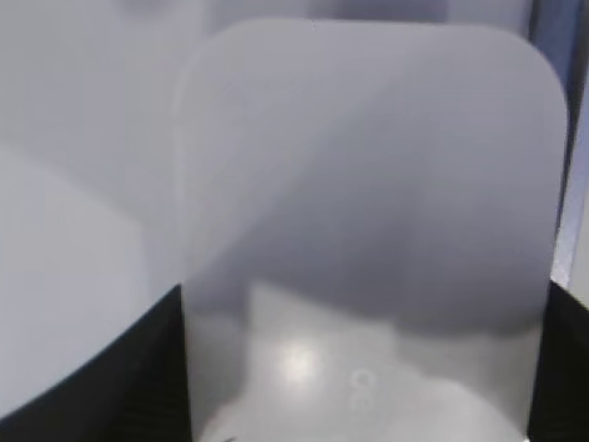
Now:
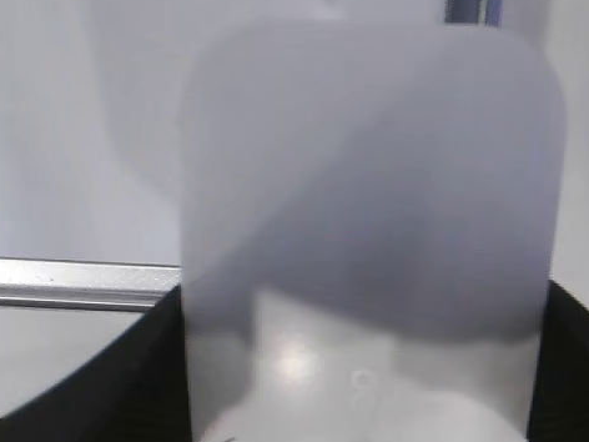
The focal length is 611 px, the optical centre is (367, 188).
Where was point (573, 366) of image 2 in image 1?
on the gripper
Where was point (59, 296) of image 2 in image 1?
out of view
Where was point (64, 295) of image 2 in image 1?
out of view
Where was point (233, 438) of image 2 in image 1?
moved
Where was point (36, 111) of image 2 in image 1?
out of view
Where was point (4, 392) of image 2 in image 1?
out of view
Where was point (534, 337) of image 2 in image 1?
on the gripper
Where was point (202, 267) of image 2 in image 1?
moved
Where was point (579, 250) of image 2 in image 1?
out of view
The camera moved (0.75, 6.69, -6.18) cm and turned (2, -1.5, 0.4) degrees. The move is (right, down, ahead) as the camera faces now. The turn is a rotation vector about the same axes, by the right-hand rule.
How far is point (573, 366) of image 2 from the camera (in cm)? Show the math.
Same point in image 1: it moves with the camera, so can't triangulate
Depth by eye: about 9.0 cm
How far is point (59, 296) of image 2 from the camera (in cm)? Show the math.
Same point in image 1: out of view, so can't triangulate
Depth by eye: about 23.8 cm
